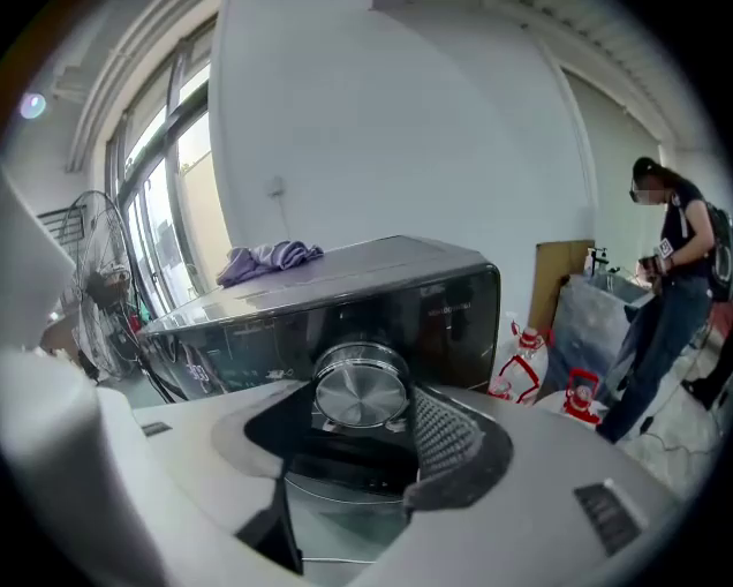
Report the depth value at pixel (227, 322).
Answer: about 10.5 centimetres
distance from camera to pixel (378, 423)?
Answer: about 10.4 centimetres
depth from camera for pixel (240, 264)
Answer: about 39.1 centimetres
In this picture, how far from the camera is pixel (362, 389)?
Answer: about 9.8 centimetres
In this picture, how far from the camera is pixel (476, 326)?
Answer: about 10.5 centimetres
